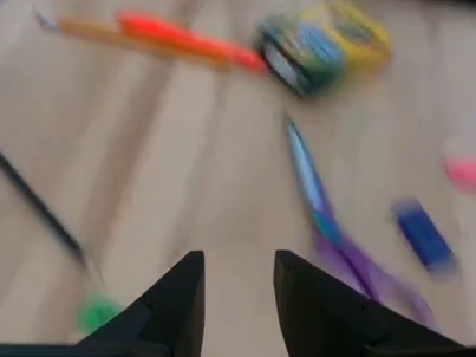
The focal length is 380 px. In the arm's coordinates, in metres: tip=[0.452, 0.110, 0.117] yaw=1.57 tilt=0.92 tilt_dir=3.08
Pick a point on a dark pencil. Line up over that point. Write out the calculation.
Dark pencil: at (12, 174)
Where the gripper would land: (203, 348)
Offset right in the picture: about -0.128 m
Offset up in the picture: about 0.107 m
Picture right, in the arm's axes = (cos(yaw), sin(yaw)) = (cos(1.57), sin(1.57)) = (0.001, 1.000)
Picture up, in the arm's axes = (-sin(yaw), cos(yaw)) = (-1.000, 0.001)
Move = offset right * picture right + offset up * picture up = -0.128 * (0.001, 1.000) + 0.107 * (-1.000, 0.001) = (-0.107, -0.128) m
New position = tip + move = (0.452, 0.110) + (-0.107, -0.128) = (0.345, -0.018) m
Distance to move = sqrt((-0.107)^2 + (-0.128)^2) = 0.167 m
Already lined up (within 0.02 m)? 0.167 >= 0.02, so no
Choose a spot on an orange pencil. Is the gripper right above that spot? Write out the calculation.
Orange pencil: at (143, 25)
Where the gripper would land: (203, 348)
Offset right in the picture: about -0.054 m
Offset up in the picture: about 0.271 m
Picture right, in the arm's axes = (cos(yaw), sin(yaw)) = (cos(1.57), sin(1.57)) = (0.001, 1.000)
Picture up, in the arm's axes = (-sin(yaw), cos(yaw)) = (-1.000, 0.001)
Move = offset right * picture right + offset up * picture up = -0.054 * (0.001, 1.000) + 0.271 * (-1.000, 0.001) = (-0.271, -0.054) m
New position = tip + move = (0.452, 0.110) + (-0.271, -0.054) = (0.181, 0.056) m
Distance to move = sqrt((-0.271)^2 + (-0.054)^2) = 0.276 m
Lined up (within 0.02 m)? 0.276 >= 0.02, so no
